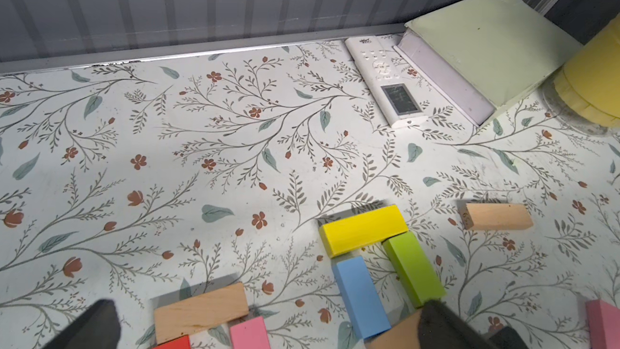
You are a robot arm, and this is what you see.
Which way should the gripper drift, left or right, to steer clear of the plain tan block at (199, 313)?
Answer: Right
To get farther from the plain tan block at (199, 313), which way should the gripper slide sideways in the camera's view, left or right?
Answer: Right
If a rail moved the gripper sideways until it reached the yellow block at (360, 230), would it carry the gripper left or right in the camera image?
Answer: Right
